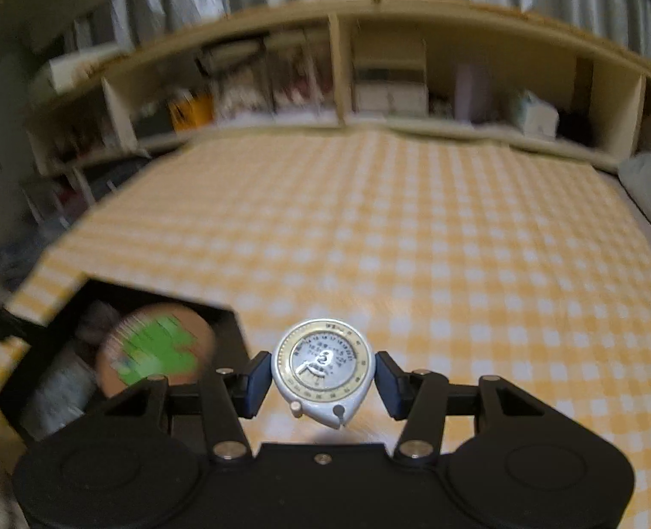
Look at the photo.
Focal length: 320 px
The yellow checked tablecloth at (x=446, y=261) — depth?
A. 34.1 cm
B. 49.6 cm
C. 71.9 cm
Answer:
A. 34.1 cm
Seen from the camera, which is farther off, pixel (x=585, y=307) or pixel (x=149, y=389)?
A. pixel (x=149, y=389)
B. pixel (x=585, y=307)
Answer:
B. pixel (x=585, y=307)
Distance from camera: which is greater, pixel (x=472, y=25) or the white teardrop tape measure at (x=322, y=365)?
A. pixel (x=472, y=25)
B. the white teardrop tape measure at (x=322, y=365)
Answer:
A. pixel (x=472, y=25)
